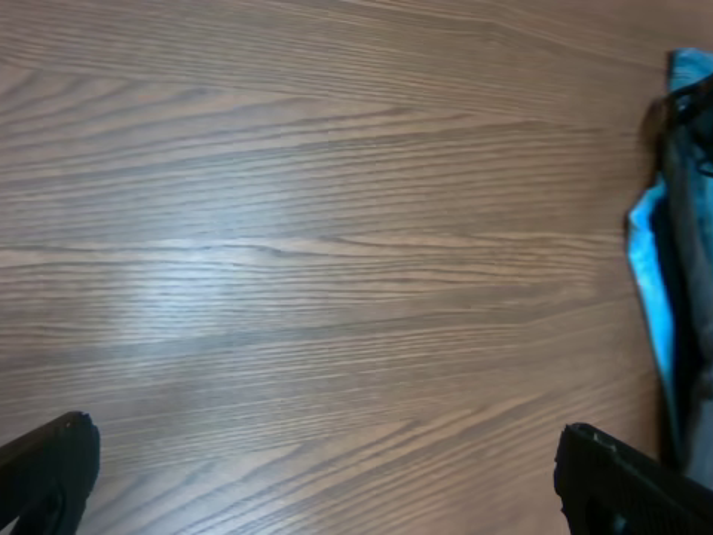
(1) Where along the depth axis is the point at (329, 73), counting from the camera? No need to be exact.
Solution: Roughly 420 millimetres from the viewpoint.
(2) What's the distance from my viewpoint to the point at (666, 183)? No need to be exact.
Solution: Looks like 597 millimetres.
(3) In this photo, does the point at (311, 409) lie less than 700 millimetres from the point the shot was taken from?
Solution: yes
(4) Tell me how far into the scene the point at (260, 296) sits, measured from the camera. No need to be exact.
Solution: Estimated at 375 millimetres.
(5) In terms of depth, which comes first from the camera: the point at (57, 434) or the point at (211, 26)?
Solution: The point at (57, 434), I think.
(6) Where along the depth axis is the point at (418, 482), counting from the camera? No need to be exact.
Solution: Around 423 millimetres.
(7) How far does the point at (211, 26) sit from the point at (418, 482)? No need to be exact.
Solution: Straight line: 418 millimetres.
